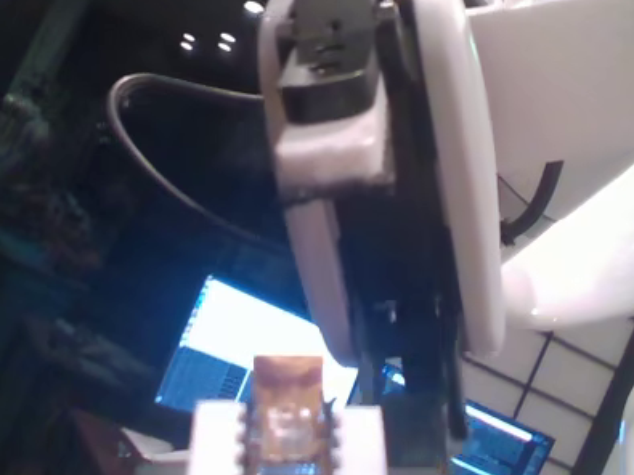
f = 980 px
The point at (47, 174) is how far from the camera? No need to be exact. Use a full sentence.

The point at (47, 174) has a depth from the camera of 2.3 m.

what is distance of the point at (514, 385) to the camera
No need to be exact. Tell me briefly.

The depth of the point at (514, 385) is 2.6 m.

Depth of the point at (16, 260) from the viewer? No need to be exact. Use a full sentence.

Looking through the camera, the point at (16, 260) is about 2.3 m away.

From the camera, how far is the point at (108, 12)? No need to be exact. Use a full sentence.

The distance from the camera to the point at (108, 12) comes out to 2.3 m.

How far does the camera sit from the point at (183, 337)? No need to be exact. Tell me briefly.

The point at (183, 337) is at a depth of 2.0 m.

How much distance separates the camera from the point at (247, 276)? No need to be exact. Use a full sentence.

The camera sees the point at (247, 276) at a depth of 2.0 m.

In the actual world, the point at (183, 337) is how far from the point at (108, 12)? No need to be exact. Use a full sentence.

Going straight from the point at (183, 337) to the point at (108, 12) covers 0.8 m.

